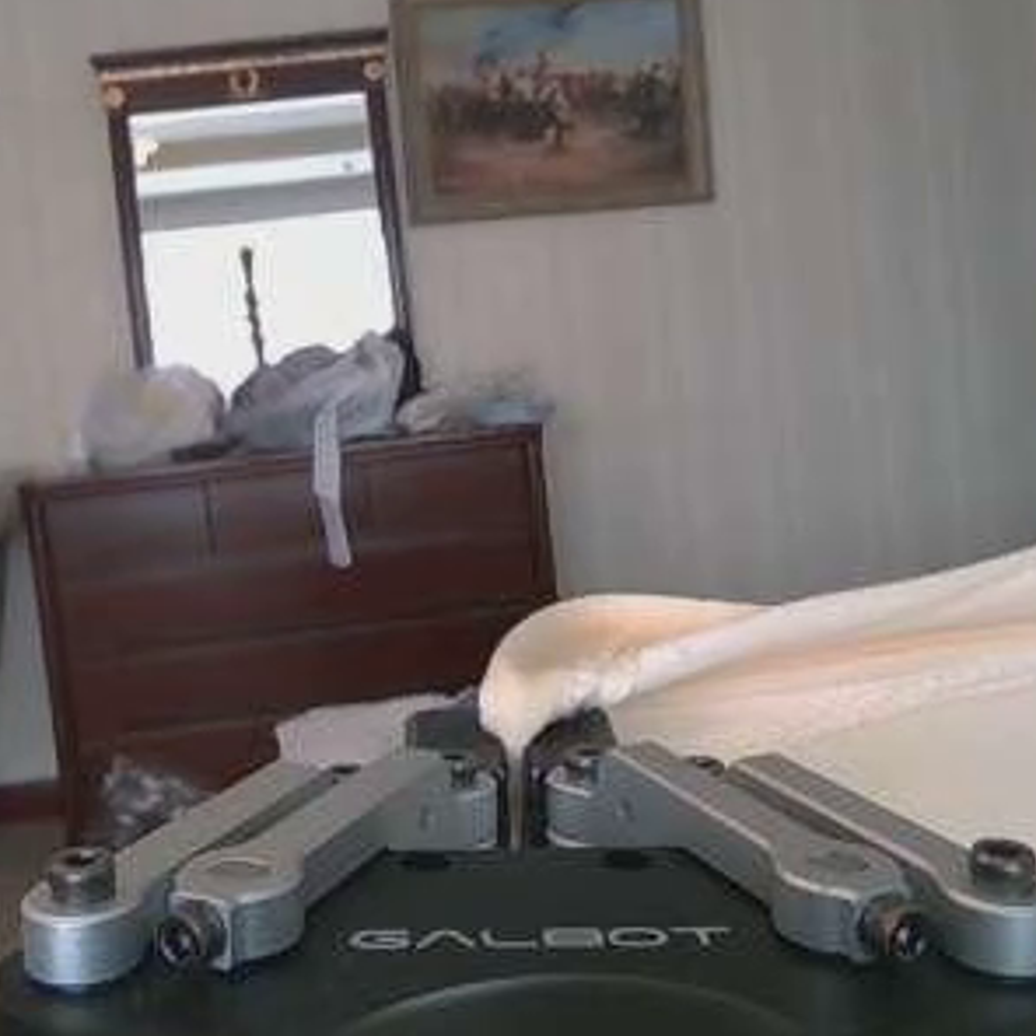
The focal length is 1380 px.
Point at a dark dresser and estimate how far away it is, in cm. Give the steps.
Pixel: (194, 607)
Opposite edges: (48, 658), (554, 588)
Apparent size = √((554 - 48)² + (658 - 588)²) = 511 px
Real size ≈ 114.4 cm
Depth = focal length · real size / apparent size = 1380 · 114.4 / 511 = 308.9 cm
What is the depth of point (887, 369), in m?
3.72
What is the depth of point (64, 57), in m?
3.51
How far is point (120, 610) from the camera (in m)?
3.07
